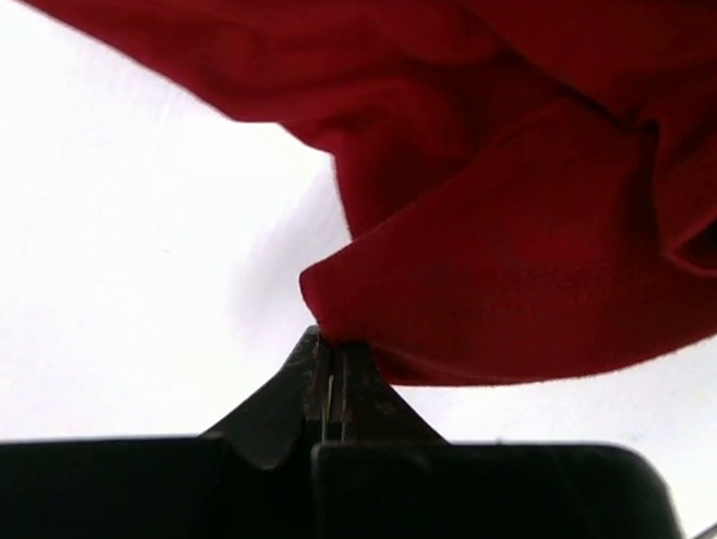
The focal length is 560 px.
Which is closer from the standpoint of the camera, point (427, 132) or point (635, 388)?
point (427, 132)

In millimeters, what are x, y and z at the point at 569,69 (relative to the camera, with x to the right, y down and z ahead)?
(55, -52, 145)

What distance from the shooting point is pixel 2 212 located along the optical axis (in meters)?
0.240

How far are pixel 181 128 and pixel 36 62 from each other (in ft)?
0.185

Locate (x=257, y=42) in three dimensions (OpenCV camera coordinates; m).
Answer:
(-0.032, -0.071, 0.177)

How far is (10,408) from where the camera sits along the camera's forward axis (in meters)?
0.307

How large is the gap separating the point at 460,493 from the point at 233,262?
0.216m

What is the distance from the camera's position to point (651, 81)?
13.4cm

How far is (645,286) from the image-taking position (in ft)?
0.428

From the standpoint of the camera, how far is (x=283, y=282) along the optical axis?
0.792ft

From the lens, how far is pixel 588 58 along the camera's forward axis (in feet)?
0.462

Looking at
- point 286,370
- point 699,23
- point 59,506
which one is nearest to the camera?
point 59,506

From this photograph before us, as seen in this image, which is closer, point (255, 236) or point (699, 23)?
point (699, 23)

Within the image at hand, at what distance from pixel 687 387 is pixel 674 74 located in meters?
0.167

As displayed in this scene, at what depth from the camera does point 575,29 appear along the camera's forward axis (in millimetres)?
142

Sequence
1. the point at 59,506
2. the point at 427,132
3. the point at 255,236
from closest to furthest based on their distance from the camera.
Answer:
1. the point at 59,506
2. the point at 427,132
3. the point at 255,236

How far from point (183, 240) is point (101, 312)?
0.205 feet

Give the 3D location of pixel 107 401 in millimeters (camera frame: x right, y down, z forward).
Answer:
(-132, 70, 295)

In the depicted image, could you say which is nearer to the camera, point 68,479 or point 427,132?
point 68,479

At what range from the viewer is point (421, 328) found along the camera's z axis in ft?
0.435

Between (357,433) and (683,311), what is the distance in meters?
0.092

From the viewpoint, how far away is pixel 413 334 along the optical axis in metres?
0.132
